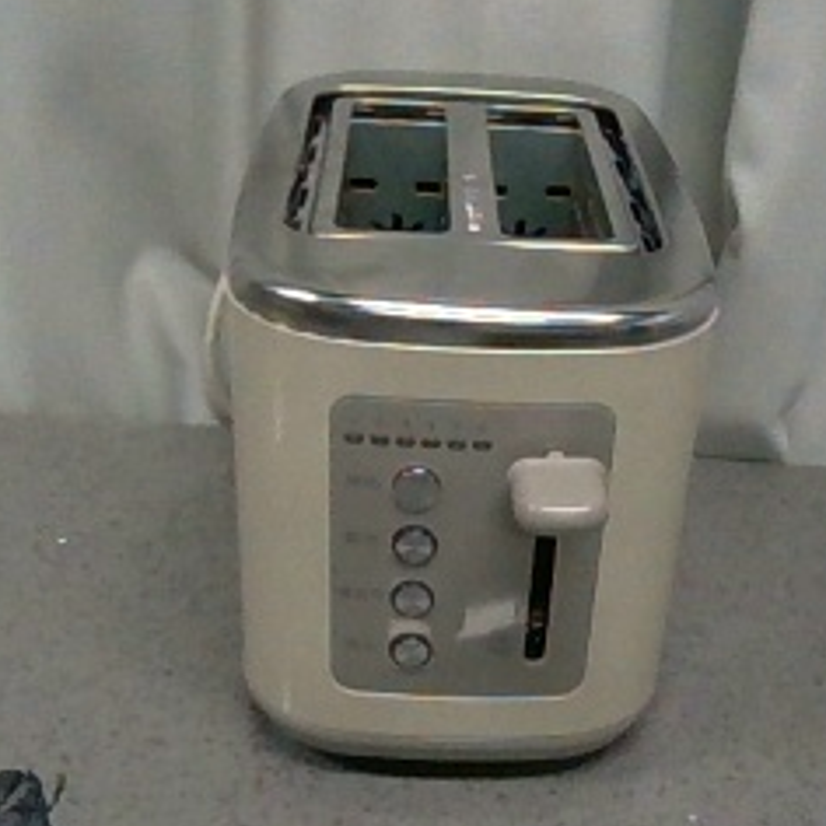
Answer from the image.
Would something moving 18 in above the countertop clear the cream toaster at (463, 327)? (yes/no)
Yes.

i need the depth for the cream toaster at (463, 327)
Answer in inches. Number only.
15.6

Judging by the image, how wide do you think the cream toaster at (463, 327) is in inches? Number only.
5.7

